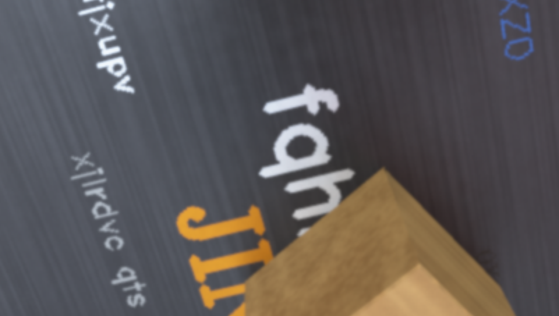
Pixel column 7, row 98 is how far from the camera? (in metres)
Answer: Approximately 0.154 m
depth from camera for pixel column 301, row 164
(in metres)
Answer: Approximately 0.161 m
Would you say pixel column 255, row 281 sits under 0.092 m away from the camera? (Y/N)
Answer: N
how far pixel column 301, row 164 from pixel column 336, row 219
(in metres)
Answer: Approximately 0.013 m
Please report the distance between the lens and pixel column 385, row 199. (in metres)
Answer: Approximately 0.151 m
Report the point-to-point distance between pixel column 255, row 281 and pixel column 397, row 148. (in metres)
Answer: Approximately 0.040 m
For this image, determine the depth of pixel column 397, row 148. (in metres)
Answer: Approximately 0.161 m
